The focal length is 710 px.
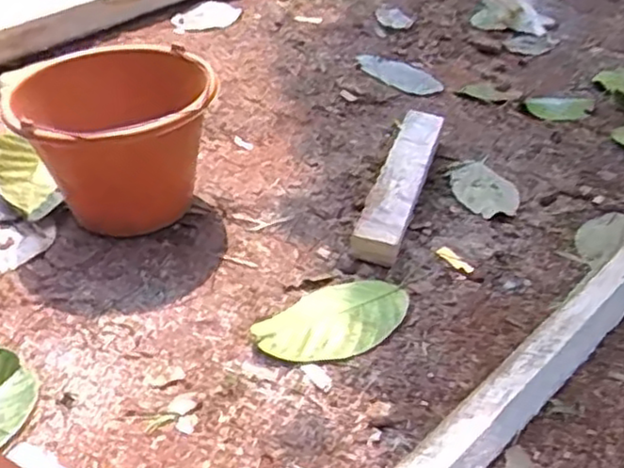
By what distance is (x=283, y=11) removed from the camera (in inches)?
55.88

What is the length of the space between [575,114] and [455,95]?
0.189m

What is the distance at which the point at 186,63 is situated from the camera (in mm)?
896

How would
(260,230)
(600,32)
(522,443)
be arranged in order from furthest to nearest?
1. (600,32)
2. (260,230)
3. (522,443)

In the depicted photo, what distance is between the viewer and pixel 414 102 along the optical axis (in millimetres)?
1161

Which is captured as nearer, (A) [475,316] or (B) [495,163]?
(A) [475,316]

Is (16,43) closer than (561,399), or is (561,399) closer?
(561,399)

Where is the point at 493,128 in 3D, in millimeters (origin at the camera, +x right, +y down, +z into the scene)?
(276, -160, 1083)

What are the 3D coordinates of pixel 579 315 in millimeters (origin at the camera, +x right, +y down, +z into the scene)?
(276, 84, 733)

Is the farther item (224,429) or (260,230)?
(260,230)

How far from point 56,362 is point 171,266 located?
0.178 metres

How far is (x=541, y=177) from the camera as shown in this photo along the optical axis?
0.979 metres

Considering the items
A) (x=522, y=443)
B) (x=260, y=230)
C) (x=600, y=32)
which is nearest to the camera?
(x=522, y=443)

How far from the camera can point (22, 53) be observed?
1.195 meters

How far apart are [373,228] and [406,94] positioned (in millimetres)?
406

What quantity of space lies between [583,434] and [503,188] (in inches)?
14.99

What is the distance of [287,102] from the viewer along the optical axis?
3.793ft

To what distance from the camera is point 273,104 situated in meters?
1.151

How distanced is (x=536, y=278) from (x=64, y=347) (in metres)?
0.530

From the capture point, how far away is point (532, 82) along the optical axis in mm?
1182

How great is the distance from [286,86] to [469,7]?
463 mm

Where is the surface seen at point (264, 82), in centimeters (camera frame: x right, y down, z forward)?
(-8.1, -25.6, 120.3)

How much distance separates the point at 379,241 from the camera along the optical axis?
839 mm
